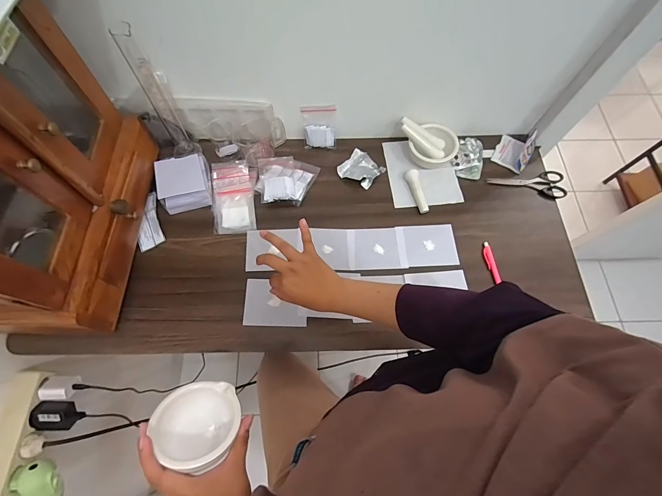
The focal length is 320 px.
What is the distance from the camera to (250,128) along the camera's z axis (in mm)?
669

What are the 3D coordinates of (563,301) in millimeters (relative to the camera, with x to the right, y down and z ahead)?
(414, 96, 587)

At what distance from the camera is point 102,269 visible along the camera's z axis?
0.496 m

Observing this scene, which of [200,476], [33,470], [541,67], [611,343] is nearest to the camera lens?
[611,343]

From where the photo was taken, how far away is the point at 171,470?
331 mm

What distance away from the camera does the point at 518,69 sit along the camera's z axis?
671 mm

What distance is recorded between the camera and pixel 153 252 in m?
0.601

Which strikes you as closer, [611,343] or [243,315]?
[611,343]

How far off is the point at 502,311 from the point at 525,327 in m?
0.044

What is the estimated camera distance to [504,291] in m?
0.329

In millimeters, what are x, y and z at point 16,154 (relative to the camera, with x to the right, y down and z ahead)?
(-358, -107, 363)

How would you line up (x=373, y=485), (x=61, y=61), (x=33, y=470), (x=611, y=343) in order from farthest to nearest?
1. (x=33, y=470)
2. (x=61, y=61)
3. (x=611, y=343)
4. (x=373, y=485)

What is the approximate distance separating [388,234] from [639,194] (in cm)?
143.4

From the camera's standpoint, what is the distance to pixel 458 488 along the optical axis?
16.8 cm

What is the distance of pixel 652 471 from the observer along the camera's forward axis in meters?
0.142

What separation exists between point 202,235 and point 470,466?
1.876 ft

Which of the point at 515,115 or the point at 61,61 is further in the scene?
the point at 515,115

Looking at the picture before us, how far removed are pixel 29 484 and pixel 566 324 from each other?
30.25 inches

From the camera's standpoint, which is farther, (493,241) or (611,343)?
(493,241)

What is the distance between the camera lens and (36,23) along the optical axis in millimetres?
389

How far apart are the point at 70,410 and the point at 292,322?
417 millimetres

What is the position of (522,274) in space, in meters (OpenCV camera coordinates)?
(0.352, 0.049, 0.604)

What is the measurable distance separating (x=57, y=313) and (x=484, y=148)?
2.675ft
